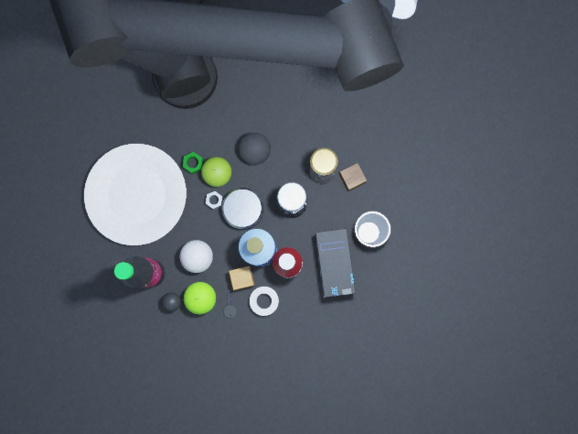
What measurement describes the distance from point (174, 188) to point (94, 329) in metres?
0.34

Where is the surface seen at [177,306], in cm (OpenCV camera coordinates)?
(-22.6, 18.1, 145.9)

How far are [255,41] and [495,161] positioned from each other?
0.65 meters

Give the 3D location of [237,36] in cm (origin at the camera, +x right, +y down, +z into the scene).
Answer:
(-7.9, -27.5, 109.3)

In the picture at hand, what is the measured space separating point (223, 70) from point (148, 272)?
0.47m

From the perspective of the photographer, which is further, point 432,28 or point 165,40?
point 432,28

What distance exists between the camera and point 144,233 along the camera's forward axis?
1492 millimetres

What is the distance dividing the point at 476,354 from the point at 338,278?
330 millimetres

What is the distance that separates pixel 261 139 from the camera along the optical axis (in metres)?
1.46

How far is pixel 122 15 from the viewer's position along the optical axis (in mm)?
1084

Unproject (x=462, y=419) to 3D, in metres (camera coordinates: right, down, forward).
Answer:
(0.351, 0.411, 1.455)

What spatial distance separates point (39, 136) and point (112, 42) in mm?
519

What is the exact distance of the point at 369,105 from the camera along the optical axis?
1.52 meters

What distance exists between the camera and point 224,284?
4.892 feet

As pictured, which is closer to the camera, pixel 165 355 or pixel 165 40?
pixel 165 40

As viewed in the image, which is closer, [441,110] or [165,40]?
[165,40]

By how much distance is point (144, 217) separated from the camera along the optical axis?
150.4cm

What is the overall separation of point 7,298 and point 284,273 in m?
0.59

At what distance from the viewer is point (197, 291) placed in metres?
1.43

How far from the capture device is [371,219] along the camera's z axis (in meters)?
1.46

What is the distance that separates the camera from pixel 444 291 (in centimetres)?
148.0
